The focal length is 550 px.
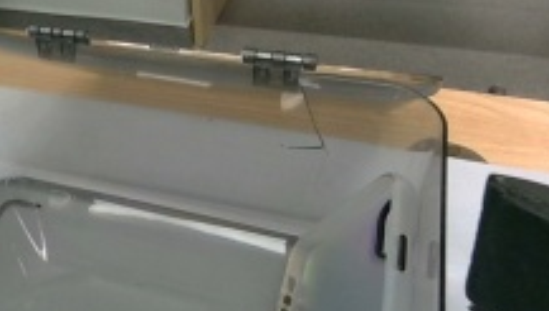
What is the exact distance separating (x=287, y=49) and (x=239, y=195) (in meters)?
1.283

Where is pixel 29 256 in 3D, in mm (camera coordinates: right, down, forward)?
(-126, 52, 265)

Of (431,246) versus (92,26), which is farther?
(92,26)

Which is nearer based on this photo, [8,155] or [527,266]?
[527,266]

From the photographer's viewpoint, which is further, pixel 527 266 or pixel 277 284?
pixel 277 284

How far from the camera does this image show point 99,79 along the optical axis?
248 millimetres

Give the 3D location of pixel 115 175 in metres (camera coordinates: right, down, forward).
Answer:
(-0.092, 0.012, 0.308)

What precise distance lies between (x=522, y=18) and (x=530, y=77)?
0.286 meters

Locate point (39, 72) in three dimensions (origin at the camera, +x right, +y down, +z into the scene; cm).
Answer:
(-11.3, -4.1, 25.1)

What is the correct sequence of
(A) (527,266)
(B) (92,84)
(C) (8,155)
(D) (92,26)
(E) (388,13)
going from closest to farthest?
(A) (527,266) → (B) (92,84) → (C) (8,155) → (D) (92,26) → (E) (388,13)

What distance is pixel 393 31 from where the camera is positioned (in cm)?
160.7

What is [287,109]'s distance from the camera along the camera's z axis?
0.239 metres

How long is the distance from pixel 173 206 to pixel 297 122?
0.093 meters

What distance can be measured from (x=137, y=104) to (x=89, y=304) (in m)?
0.098

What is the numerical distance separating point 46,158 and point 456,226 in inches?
8.95

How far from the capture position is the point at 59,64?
246mm

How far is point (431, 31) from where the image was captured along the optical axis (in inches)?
63.35

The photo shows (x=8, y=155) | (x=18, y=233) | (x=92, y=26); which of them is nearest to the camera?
(x=18, y=233)

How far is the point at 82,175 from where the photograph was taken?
1.010 ft

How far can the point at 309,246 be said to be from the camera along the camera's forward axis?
0.281 meters

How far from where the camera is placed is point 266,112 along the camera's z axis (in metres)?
0.242

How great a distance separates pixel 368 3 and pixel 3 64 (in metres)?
1.571

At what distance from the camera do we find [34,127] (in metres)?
0.284
